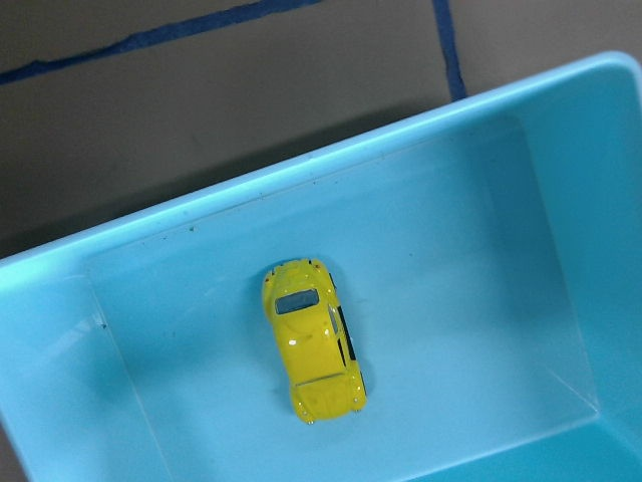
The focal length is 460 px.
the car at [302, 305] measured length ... 106 millimetres
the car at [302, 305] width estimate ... 45 millimetres
